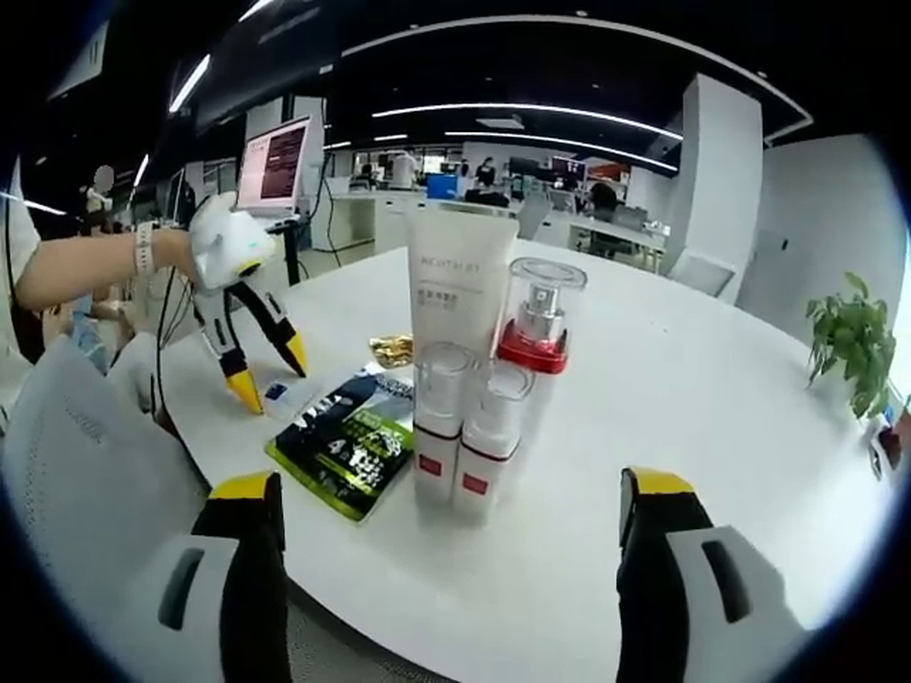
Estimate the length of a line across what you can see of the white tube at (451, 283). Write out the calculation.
True size ≈ 5.1 cm
Endpoints: (410, 280), (504, 289)
Size in the image = √((504 - 410)² + (289 - 280)²) = 94 px
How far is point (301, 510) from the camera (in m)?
0.177
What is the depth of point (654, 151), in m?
3.498
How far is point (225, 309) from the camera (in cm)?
22.7
